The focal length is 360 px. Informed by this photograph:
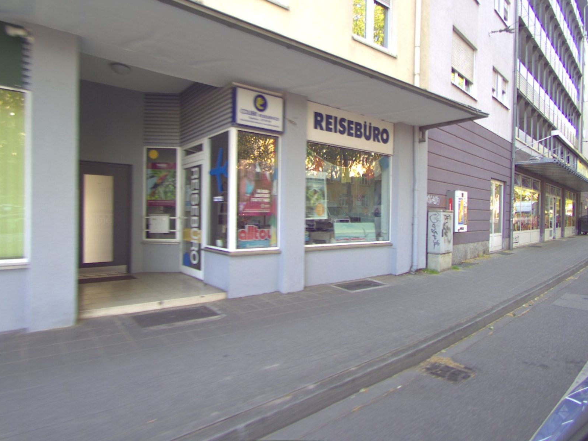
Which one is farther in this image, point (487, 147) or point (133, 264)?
point (487, 147)

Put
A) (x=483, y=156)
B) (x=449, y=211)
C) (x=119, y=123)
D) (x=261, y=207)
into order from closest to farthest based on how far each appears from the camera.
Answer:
(x=261, y=207) < (x=119, y=123) < (x=449, y=211) < (x=483, y=156)

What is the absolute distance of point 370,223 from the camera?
7730mm

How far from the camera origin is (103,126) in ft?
21.7

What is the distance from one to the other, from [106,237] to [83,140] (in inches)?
68.8

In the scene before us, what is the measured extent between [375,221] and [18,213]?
241 inches

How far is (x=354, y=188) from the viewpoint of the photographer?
9459 millimetres

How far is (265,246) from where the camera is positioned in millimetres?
5878

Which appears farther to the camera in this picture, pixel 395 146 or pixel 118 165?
pixel 395 146

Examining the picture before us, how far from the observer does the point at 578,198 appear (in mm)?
27528

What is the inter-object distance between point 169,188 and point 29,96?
11.3 ft

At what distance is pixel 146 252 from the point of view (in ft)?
23.4

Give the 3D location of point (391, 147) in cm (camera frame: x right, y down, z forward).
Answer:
(206, -148, 775)

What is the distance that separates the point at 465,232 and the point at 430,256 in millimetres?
2452

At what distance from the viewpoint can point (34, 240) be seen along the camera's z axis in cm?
383

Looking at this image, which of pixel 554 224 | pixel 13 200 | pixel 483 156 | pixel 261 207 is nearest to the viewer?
pixel 13 200

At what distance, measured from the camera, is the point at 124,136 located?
22.5 feet

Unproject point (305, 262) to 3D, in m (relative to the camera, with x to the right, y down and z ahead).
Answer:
(0.19, 0.70, 6.36)

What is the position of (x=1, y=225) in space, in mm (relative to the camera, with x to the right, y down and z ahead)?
(-3458, 51, 4220)

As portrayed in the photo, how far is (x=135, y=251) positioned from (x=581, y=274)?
10.9 metres

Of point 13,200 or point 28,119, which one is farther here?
point 13,200

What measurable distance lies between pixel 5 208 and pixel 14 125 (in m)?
0.96

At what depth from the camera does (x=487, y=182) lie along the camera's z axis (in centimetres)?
1168
